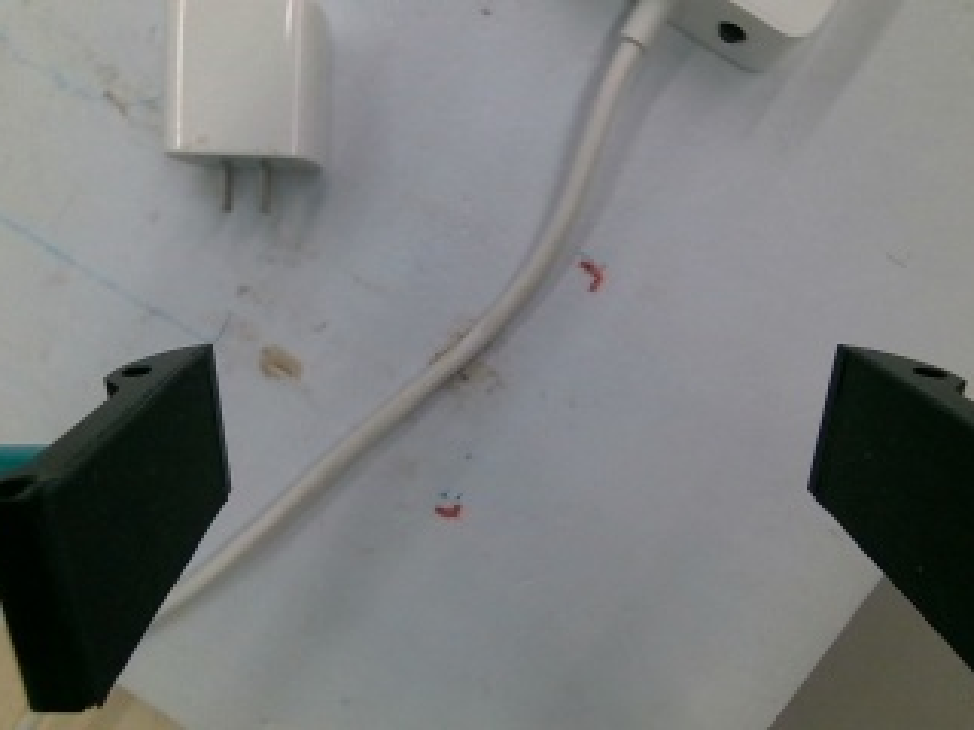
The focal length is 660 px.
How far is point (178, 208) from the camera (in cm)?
22.7
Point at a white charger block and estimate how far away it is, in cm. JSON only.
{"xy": [753, 28], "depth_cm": 19.2}
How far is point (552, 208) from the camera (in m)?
0.222
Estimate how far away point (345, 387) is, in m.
0.233
